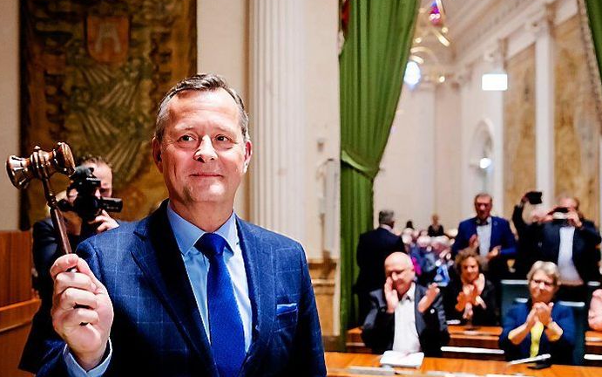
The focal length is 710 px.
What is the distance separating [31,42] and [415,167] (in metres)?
14.6

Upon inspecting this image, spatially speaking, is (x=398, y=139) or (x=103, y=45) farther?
(x=398, y=139)

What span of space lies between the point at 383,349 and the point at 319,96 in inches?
128

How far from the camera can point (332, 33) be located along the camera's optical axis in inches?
280

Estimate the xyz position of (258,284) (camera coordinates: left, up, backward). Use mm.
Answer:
(90, -205, -1520)

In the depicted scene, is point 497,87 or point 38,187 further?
point 497,87

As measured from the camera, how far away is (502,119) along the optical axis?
50.8 feet

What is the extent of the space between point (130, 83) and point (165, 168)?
231 inches

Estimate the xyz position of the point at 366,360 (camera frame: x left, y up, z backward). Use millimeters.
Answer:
(-368, -968, -3983)

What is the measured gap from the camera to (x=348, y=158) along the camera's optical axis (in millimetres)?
7157

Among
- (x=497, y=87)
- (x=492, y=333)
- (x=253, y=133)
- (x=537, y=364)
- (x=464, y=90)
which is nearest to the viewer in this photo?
(x=537, y=364)

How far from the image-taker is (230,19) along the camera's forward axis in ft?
23.3

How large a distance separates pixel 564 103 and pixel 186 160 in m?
10.9

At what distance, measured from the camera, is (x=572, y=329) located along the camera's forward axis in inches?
166

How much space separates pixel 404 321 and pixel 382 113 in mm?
3183

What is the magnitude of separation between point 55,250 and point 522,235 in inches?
181

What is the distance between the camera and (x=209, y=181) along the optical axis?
144cm

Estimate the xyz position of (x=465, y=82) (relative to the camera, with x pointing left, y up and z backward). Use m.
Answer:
(-4.52, 2.90, -19.19)

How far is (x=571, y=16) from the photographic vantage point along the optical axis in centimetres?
1082

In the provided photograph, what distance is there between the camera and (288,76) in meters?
6.88

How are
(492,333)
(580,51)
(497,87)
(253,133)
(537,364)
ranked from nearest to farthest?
1. (537,364)
2. (492,333)
3. (253,133)
4. (580,51)
5. (497,87)

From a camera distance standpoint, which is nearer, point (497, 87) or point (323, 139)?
point (323, 139)

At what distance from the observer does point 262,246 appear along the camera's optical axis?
1.60m
